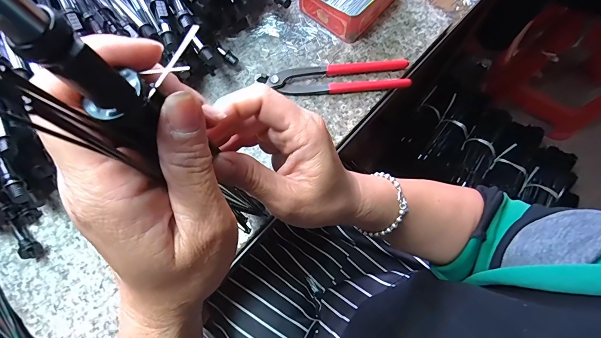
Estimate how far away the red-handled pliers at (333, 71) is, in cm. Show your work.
Edges: (255, 79), (405, 68)
Physical size parallel to the image plane ~ 19.5 cm
Size in the image = sqrt((405 - 255)**2 + (79 - 68)**2) = 150 px
Focal length ~ 310 px
Depth = focal length * physical size / size in the image = 310 * 19.5 / 150 = 40.3 cm
